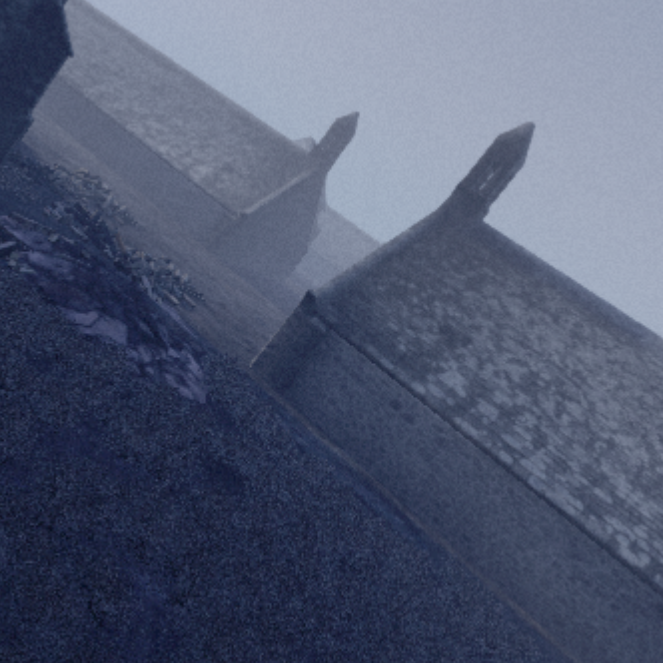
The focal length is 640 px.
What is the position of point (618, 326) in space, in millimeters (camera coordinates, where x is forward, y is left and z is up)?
(25057, -9878, 310)

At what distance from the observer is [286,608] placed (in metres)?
9.51

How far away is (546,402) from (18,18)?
20481 mm

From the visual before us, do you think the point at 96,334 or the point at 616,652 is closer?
the point at 96,334

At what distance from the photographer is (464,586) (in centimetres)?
1596

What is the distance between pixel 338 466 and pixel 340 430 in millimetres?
2233

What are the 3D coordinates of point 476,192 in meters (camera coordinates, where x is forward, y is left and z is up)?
(25.93, -5.38, 5.48)

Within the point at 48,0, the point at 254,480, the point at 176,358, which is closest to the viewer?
the point at 254,480

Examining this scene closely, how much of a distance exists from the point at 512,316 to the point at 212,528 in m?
16.2

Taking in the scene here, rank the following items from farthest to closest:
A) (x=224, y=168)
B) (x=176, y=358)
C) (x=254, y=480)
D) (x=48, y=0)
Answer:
(x=224, y=168), (x=48, y=0), (x=176, y=358), (x=254, y=480)

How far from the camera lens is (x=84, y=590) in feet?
21.9

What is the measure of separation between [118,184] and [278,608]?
112ft

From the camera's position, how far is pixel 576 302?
82.7 ft

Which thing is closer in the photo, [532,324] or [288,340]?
[288,340]

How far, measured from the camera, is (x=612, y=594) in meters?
19.2

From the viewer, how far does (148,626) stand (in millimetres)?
7603

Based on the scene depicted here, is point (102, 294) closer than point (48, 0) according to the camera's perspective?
Yes

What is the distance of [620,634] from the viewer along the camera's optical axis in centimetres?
1908

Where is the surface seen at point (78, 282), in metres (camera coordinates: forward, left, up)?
(15.06, 6.32, 1.23)

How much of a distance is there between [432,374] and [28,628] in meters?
16.2

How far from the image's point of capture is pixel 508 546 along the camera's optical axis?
1976 cm

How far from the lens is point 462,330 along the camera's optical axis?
74.0ft

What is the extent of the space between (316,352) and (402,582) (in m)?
8.86
